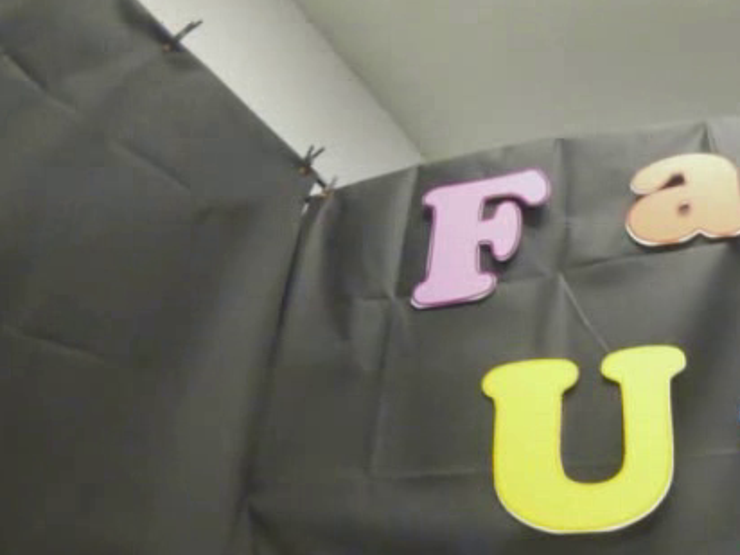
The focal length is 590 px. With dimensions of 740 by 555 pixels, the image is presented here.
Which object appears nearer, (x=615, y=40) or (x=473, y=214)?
(x=473, y=214)

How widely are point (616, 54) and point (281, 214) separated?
181.6cm

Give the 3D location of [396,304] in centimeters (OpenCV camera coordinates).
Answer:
(5.8, 6.6, 125.4)

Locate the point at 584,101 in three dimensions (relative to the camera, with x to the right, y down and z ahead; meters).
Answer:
(0.942, -1.029, 2.633)

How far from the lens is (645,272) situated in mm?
981

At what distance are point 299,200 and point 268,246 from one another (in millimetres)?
215

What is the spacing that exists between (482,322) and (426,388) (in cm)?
18.1

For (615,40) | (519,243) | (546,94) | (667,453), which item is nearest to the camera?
(667,453)

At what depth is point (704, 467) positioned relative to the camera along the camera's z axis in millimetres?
710

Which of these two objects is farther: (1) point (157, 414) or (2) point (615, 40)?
(2) point (615, 40)

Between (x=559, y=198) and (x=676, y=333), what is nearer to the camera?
(x=676, y=333)

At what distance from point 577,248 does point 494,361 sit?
31.5 cm

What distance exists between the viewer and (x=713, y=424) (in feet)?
2.439

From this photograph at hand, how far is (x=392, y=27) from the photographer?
2.686 meters

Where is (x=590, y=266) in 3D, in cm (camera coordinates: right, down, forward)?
(42.0, -2.9, 105.7)

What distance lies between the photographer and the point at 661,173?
1112mm

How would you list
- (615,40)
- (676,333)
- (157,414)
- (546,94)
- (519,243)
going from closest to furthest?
(676,333) → (157,414) → (519,243) → (615,40) → (546,94)

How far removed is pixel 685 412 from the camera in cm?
78.3

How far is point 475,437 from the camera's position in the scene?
3.105ft

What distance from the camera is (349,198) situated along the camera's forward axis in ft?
5.185

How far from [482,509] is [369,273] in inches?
26.52

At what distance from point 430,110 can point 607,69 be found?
3.145 ft

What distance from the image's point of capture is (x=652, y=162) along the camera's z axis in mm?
1155
